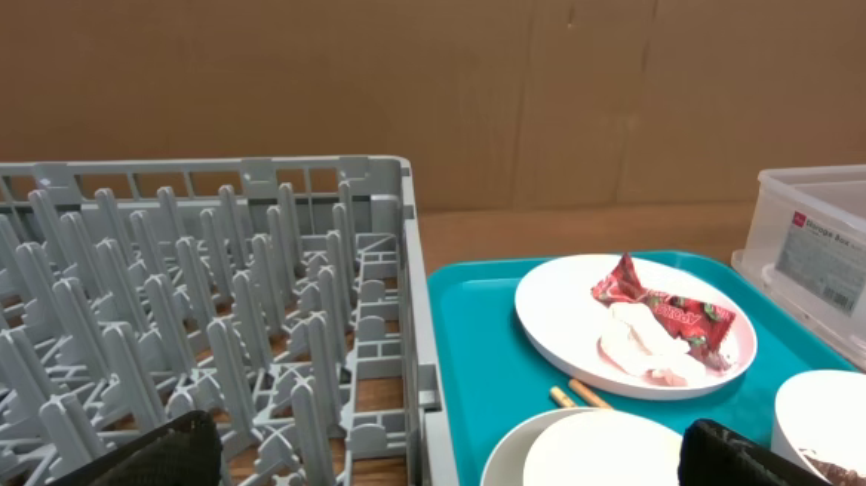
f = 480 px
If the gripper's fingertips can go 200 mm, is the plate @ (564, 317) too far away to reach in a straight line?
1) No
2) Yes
2)
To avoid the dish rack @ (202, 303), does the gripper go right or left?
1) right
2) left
1)
